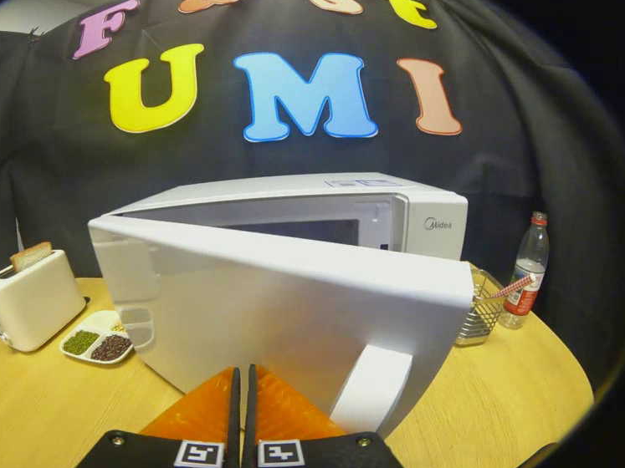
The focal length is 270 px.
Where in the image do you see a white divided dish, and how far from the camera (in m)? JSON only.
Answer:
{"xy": [98, 343], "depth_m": 0.314}

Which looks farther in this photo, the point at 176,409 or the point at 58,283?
the point at 58,283

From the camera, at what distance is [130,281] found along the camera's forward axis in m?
0.20

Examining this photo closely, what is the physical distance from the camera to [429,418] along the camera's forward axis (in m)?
0.21

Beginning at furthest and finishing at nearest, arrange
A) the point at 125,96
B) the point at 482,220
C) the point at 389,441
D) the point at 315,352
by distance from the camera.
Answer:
the point at 482,220, the point at 125,96, the point at 389,441, the point at 315,352

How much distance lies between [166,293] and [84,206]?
685 mm

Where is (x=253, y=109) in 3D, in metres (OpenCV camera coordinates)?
(-0.126, -0.363, 0.611)

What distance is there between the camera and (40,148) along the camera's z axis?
482 millimetres

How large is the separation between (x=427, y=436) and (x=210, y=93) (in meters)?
0.85

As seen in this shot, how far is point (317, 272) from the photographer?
111mm

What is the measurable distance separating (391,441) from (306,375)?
178mm

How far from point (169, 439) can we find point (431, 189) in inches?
12.19

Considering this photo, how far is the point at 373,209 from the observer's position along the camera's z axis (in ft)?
0.81

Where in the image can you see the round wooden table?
(42, 419)

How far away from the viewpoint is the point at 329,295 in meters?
0.11

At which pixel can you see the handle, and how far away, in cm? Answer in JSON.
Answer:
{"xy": [371, 388], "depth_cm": 9.0}

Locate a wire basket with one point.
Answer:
(479, 314)

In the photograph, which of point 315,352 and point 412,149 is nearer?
point 315,352

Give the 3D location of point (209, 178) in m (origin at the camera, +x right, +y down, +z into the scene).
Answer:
(-0.251, -0.166, 0.642)

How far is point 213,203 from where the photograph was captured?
0.24 m

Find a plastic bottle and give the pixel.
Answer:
(525, 266)

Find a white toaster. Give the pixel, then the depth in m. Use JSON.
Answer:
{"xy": [32, 299], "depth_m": 0.271}

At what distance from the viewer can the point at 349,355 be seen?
113mm
